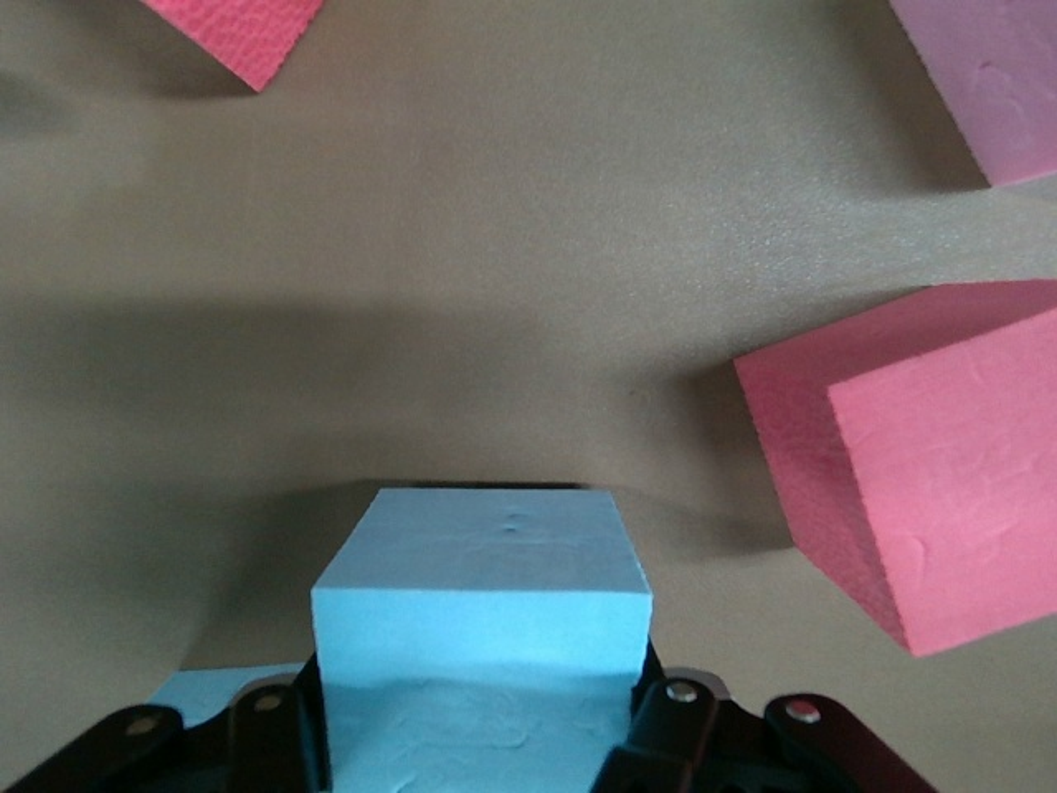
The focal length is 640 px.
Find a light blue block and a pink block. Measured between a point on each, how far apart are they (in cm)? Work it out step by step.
Light blue block: at (483, 615), depth ~ 11.3 cm
Pink block: at (904, 417), depth ~ 11.8 cm
Difference across the image ~ 8.6 cm
Depth difference = 11.8 - 11.3 = 0.5 cm
Total distance = sqrt(difference across the image**2 + depth difference**2) = sqrt(8.6**2 + 0.5**2) = 8.6 cm
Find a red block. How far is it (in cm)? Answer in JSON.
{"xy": [251, 33], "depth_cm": 14.7}
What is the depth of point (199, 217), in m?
0.173
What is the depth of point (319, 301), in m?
0.176
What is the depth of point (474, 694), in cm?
11.7
